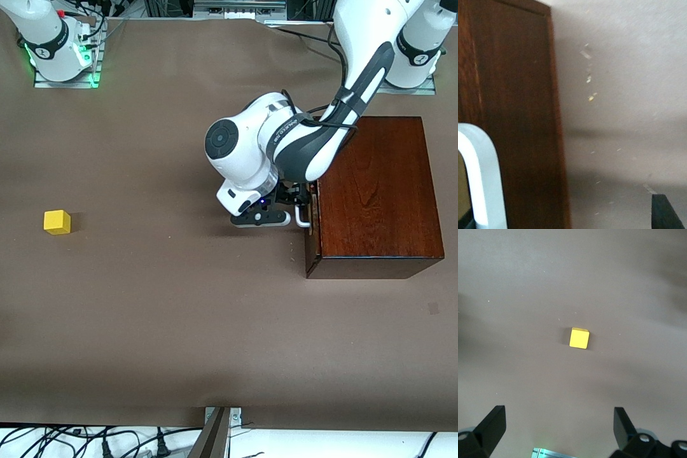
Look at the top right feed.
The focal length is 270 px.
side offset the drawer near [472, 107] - left: 6 cm
